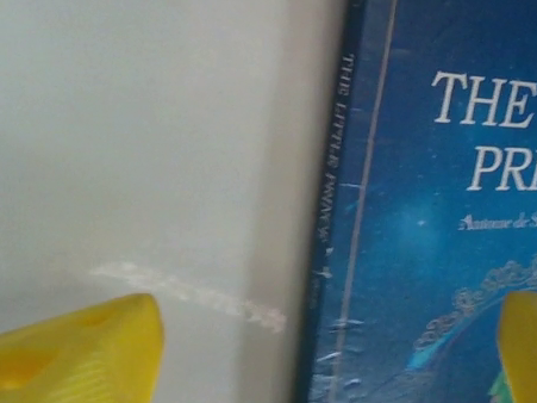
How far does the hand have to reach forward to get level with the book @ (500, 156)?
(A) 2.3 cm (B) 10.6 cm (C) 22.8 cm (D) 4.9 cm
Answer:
D
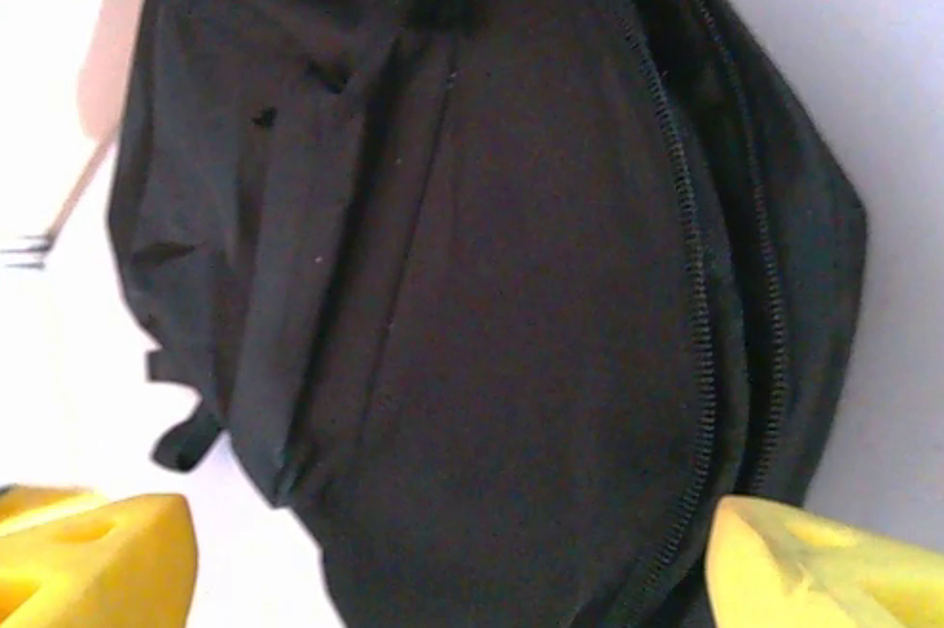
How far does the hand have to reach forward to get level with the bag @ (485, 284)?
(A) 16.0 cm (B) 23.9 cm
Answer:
A
